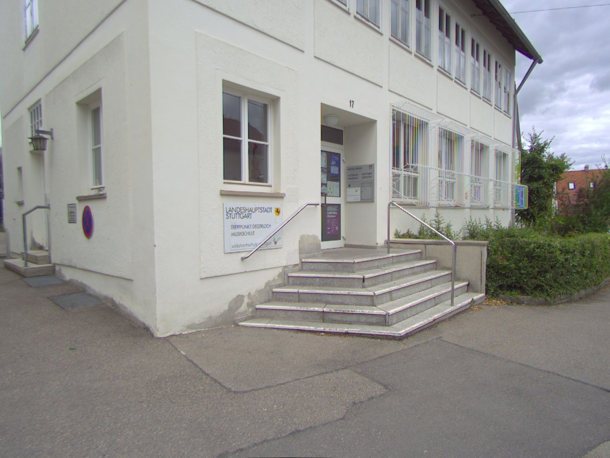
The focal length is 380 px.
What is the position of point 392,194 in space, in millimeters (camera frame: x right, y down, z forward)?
(2049, -771, 8872)

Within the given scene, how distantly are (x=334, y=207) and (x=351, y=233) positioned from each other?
648 millimetres

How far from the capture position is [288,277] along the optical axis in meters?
5.90

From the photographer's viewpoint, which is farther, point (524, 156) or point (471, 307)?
point (524, 156)

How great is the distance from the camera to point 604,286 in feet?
35.4

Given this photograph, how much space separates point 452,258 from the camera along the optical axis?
735cm

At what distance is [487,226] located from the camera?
11528mm

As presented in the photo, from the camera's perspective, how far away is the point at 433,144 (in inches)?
390

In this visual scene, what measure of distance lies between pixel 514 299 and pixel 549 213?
13.4 meters

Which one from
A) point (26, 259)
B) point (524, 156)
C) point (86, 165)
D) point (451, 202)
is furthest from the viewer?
point (524, 156)

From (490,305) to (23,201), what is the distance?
9862mm

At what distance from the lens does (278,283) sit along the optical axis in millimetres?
5840

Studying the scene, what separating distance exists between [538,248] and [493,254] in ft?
2.77

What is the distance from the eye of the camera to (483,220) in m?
13.0

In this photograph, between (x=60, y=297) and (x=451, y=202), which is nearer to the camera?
(x=60, y=297)

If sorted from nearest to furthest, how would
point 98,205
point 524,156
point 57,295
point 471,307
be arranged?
point 98,205 → point 57,295 → point 471,307 → point 524,156

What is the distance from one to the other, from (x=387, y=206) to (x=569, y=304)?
3.81 metres

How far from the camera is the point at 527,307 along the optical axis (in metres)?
6.69

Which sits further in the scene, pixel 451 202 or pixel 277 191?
pixel 451 202

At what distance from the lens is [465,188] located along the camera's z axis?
11540 mm

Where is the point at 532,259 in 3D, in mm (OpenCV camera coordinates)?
(4349, 562, 7333)

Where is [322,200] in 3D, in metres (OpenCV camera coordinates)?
(0.36, -0.56, 7.74)

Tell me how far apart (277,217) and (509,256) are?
4736 mm
